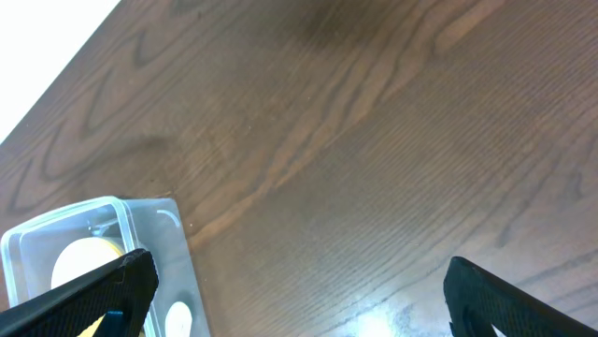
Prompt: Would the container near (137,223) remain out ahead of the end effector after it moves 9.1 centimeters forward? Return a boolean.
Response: true

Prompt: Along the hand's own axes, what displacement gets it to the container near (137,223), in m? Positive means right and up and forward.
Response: [-0.16, -0.11, 0.18]

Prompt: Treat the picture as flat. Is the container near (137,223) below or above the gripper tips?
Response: above

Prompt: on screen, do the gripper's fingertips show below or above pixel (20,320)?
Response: above

